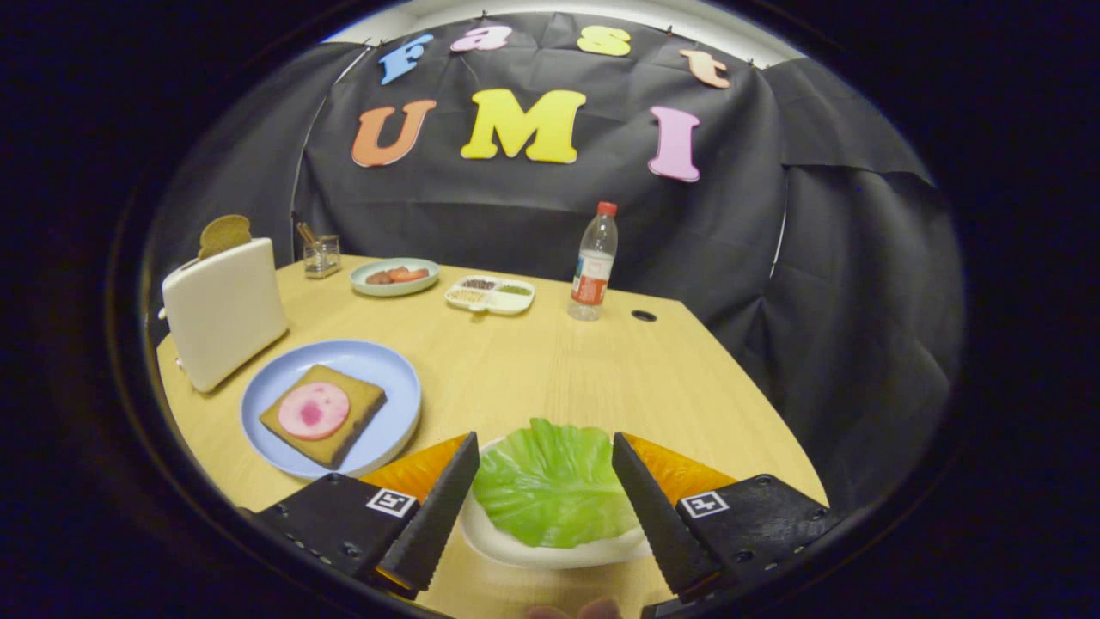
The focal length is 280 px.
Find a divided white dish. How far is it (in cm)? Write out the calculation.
Pixel: (491, 295)
Edges: (448, 291), (533, 298)
Span in pixels = sqrt((533 - 448)^2 + (298 - 291)^2) = 85 px
Physical span ≈ 17.0 cm
Depth = focal length * physical span / span in pixels = 280 * 17.0 / 85 = 56.0 cm
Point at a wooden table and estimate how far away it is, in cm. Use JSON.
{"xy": [550, 360], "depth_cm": 36.0}
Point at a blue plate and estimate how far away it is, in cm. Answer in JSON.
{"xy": [378, 370], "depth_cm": 25.4}
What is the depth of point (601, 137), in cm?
64.7
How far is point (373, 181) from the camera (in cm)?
66.9
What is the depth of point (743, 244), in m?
0.715
